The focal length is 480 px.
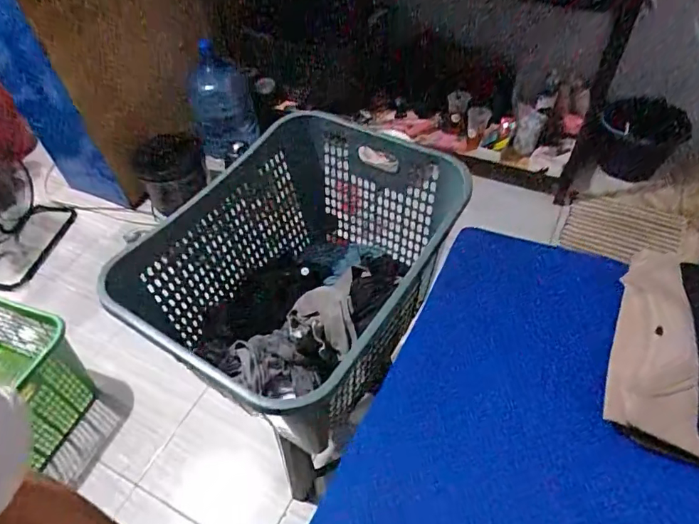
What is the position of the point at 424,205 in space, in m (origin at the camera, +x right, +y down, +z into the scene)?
(0.153, -0.115, 0.975)

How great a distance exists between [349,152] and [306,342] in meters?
0.421

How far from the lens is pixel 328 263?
117.1 centimetres

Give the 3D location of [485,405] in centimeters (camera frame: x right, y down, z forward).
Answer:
(19.0, 20.0, 66.8)

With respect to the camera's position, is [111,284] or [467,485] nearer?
[467,485]

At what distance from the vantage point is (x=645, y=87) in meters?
1.682

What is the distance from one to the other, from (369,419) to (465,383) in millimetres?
145

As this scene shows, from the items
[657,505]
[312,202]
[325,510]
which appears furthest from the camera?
[312,202]

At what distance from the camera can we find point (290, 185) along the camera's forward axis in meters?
1.085

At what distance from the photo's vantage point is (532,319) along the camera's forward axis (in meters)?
0.686

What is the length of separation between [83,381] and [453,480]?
1.196 metres

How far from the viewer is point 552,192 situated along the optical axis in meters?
1.882

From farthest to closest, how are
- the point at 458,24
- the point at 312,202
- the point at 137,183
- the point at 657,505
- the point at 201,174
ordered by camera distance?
the point at 137,183 > the point at 201,174 > the point at 458,24 > the point at 312,202 > the point at 657,505

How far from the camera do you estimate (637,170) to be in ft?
5.882

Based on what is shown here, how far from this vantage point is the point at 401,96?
6.574 feet

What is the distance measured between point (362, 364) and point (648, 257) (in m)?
0.430

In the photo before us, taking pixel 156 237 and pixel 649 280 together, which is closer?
pixel 649 280

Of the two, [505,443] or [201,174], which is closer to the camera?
[505,443]

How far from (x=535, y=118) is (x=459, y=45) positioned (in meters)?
0.408

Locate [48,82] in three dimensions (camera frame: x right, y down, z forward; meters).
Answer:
(-1.092, -0.651, 1.733)

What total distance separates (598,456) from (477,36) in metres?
1.500

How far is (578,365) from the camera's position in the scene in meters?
0.657

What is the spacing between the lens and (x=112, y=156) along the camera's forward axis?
6.385ft
